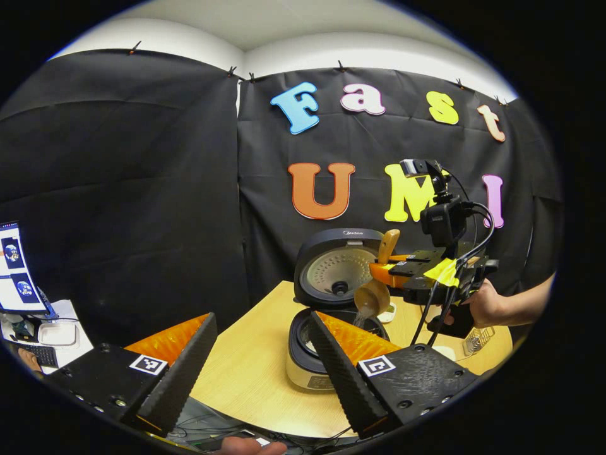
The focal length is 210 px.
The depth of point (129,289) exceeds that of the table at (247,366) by 16.1 cm.
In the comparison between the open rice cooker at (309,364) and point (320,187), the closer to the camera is the open rice cooker at (309,364).
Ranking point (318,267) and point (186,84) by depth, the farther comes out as point (186,84).
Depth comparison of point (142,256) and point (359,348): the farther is point (142,256).
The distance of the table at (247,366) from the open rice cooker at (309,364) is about 19.5 cm.
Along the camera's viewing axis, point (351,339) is 10.1 cm out.
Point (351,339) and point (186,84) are 112.2 cm apart.
